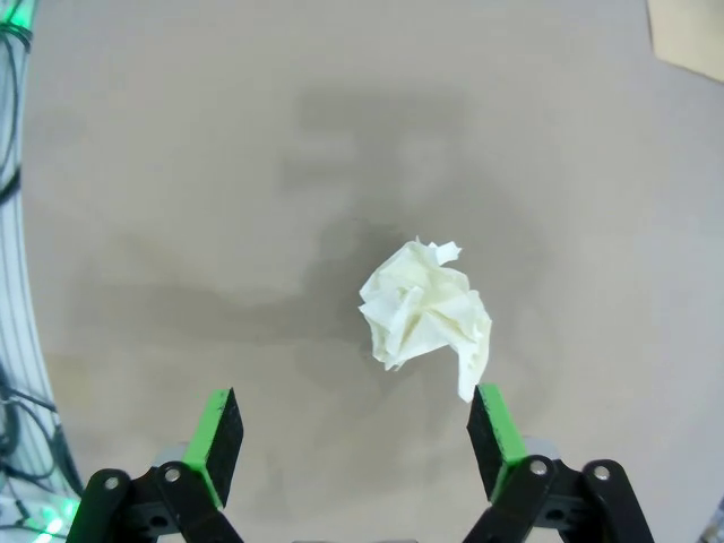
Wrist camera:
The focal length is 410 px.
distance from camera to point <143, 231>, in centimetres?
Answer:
Roughly 19.2 cm.
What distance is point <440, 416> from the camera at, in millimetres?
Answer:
218 mm, roughly.
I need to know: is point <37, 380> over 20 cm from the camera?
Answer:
Yes.
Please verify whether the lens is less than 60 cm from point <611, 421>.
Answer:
Yes.
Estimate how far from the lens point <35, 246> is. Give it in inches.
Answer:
7.6 in, roughly.
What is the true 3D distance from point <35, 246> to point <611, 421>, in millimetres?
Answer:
roughly 380 mm
